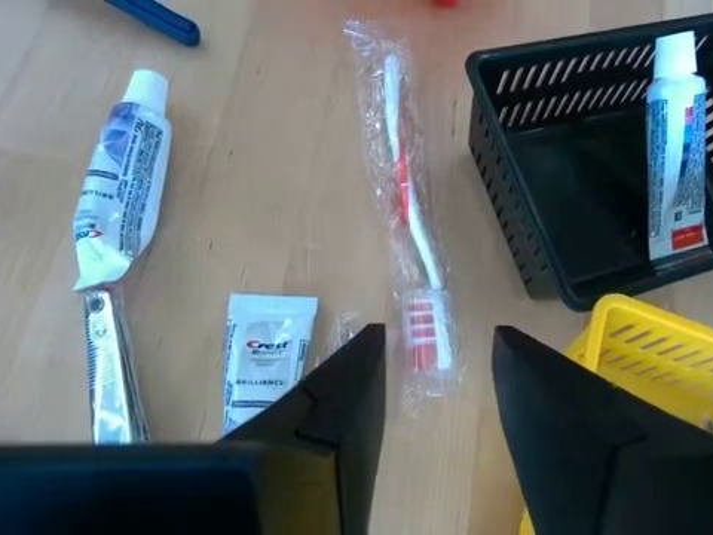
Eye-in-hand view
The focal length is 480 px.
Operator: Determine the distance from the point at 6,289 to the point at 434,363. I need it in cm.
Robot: Approximately 17.7 cm.
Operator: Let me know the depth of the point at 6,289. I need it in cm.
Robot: Approximately 20.5 cm.
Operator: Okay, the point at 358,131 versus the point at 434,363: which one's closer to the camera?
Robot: The point at 434,363.
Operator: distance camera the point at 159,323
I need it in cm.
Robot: Approximately 20.5 cm.
